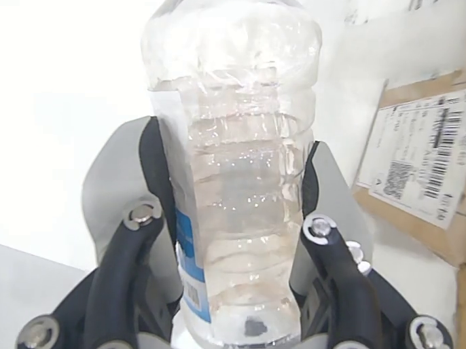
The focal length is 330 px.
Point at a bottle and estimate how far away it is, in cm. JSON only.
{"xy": [231, 51], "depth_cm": 9.9}
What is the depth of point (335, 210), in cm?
9.9
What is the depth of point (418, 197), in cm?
20.9
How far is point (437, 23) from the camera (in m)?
0.242
